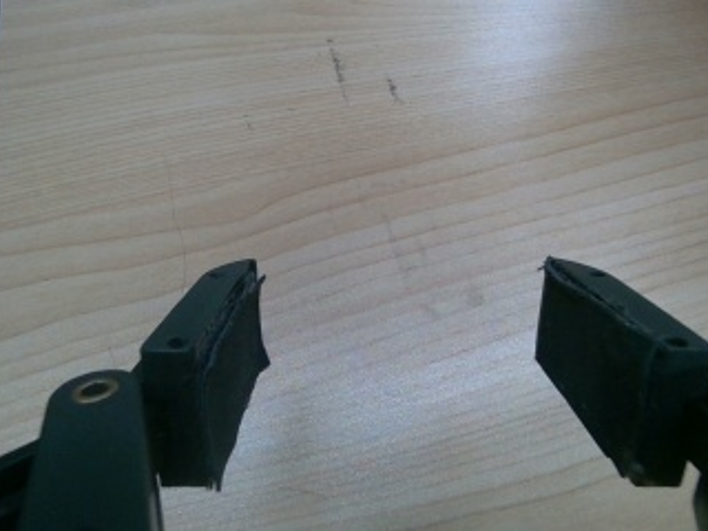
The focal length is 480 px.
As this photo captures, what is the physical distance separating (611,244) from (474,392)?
7.3cm

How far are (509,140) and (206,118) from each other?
4.71 inches

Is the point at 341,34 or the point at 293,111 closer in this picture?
the point at 293,111

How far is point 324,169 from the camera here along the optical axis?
0.18m

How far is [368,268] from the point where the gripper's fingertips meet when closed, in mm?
47

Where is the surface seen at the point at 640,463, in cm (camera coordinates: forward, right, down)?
(7.4, 4.4, 3.1)

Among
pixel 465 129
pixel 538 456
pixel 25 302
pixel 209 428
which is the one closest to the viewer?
pixel 209 428

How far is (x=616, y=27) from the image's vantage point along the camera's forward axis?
0.711ft

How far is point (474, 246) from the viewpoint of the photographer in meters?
0.16

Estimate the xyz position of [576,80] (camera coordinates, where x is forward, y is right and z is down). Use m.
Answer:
(0.201, 0.093, -0.077)

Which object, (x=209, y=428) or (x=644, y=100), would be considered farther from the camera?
(x=644, y=100)

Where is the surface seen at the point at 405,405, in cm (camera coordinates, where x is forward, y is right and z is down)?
(13.9, 1.5, 4.1)

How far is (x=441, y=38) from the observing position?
0.21 meters

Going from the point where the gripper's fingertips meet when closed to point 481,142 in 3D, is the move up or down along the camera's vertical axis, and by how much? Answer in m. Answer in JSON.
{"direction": "up", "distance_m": 0.055}

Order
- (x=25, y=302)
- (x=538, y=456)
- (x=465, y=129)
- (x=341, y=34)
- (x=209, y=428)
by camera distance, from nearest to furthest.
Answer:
(x=209, y=428)
(x=538, y=456)
(x=25, y=302)
(x=465, y=129)
(x=341, y=34)

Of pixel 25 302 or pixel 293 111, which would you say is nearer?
pixel 25 302

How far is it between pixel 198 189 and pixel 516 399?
0.13m

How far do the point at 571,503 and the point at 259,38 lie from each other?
0.692 feet

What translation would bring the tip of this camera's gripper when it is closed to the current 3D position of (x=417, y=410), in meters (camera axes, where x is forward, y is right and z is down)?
(0.025, 0.010, 0.034)

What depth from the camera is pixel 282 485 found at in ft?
0.42

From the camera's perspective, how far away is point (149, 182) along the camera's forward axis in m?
0.18

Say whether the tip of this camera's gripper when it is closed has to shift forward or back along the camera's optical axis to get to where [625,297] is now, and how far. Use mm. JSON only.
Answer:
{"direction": "back", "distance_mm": 32}

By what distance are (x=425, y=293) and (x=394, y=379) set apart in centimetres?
3.0

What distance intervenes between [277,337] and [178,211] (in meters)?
0.06

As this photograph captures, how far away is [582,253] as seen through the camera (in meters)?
0.16

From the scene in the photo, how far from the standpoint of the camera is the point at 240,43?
0.695ft

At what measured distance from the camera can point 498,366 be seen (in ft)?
0.47
